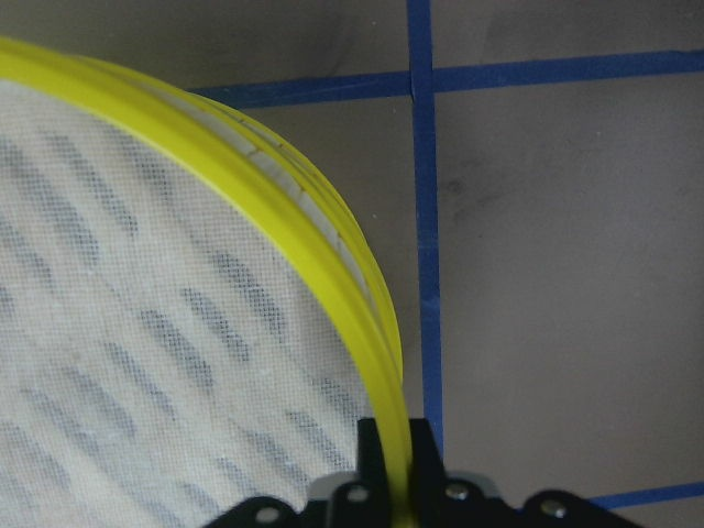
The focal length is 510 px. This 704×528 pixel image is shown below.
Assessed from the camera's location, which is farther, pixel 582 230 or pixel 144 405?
pixel 582 230

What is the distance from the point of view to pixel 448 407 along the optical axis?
0.885ft

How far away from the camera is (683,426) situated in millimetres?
287

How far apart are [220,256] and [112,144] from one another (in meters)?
0.044

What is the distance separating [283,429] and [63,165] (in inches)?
4.26

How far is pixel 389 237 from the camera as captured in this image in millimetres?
240

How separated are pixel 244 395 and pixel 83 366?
5.7 centimetres

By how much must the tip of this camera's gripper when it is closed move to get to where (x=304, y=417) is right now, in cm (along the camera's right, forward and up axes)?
(-2.9, 1.2, 0.7)

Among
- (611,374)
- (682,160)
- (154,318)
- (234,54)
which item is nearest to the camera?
(154,318)

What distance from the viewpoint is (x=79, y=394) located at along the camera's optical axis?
17.8cm

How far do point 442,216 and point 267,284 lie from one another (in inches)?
4.33

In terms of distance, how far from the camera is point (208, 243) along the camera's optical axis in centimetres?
15.6

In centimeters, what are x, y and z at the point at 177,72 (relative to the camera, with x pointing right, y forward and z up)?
(-7.5, 21.2, 7.9)

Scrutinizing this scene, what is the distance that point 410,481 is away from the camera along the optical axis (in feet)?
0.423

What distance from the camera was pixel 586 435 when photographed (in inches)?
11.13

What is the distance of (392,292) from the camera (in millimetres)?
249

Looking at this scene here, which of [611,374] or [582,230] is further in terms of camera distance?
[611,374]

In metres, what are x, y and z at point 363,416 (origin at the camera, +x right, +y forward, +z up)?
(0.002, 0.164, -0.050)

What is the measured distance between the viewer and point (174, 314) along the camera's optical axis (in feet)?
0.548

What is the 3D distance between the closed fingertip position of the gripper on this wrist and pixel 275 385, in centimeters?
4.4

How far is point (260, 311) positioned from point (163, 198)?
0.045 metres

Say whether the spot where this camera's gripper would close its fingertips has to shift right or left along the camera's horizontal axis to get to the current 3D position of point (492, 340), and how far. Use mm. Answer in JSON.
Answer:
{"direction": "right", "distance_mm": 58}

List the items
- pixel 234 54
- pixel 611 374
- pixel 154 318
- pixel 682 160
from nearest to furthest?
pixel 154 318 → pixel 234 54 → pixel 682 160 → pixel 611 374

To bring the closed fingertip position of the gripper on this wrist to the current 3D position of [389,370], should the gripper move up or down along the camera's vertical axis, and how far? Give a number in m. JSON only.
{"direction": "up", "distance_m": 0.034}

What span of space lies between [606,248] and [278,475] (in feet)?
0.613

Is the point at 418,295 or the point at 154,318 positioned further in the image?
the point at 418,295

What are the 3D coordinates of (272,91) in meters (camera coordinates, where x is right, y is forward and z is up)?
(-0.037, 0.217, 0.072)
